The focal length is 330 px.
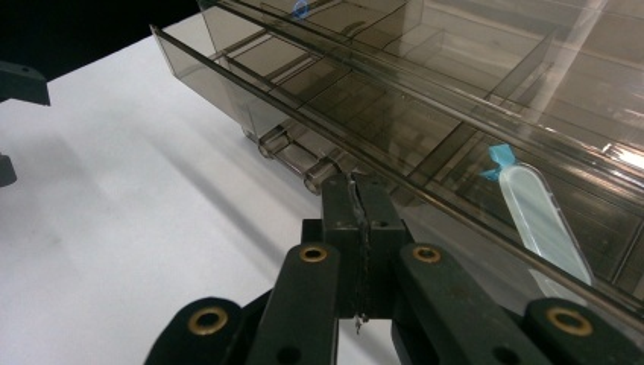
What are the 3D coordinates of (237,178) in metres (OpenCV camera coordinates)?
(-0.058, -0.003, 0.230)

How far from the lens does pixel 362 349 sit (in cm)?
15.6

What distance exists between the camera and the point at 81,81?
1.074 feet

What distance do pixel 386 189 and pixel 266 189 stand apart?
13.8 cm

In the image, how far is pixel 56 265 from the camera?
0.658 ft

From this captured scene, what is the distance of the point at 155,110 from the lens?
287 millimetres

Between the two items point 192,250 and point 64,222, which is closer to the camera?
point 192,250

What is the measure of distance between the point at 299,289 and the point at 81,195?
24.1cm

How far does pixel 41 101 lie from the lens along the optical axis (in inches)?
8.41

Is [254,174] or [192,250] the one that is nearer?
[192,250]

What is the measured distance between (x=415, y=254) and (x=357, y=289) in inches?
0.76

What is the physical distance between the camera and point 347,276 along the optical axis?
0.080 meters

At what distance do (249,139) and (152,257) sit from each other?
0.349 ft

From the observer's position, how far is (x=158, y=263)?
19.5 cm

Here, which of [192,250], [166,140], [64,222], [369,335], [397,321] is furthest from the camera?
[166,140]

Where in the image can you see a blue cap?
(501, 157)

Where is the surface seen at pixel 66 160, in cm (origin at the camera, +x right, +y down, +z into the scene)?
(-20.0, -1.8, 25.7)

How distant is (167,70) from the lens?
1.067 ft
